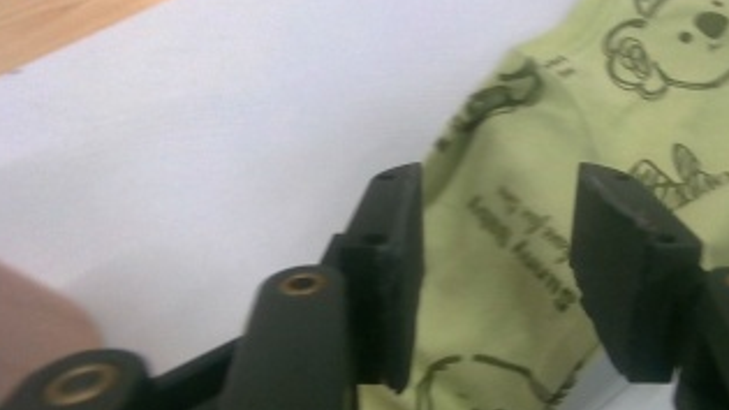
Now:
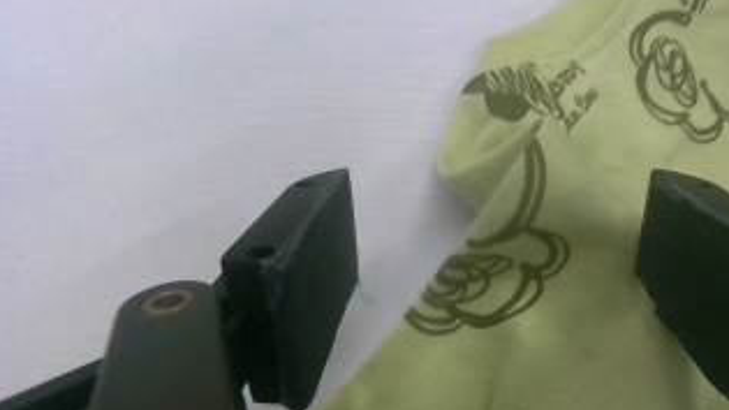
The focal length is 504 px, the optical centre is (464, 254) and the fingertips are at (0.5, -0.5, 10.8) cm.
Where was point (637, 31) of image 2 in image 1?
[607, 34]
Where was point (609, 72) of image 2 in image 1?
[587, 62]
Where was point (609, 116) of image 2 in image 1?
[584, 86]
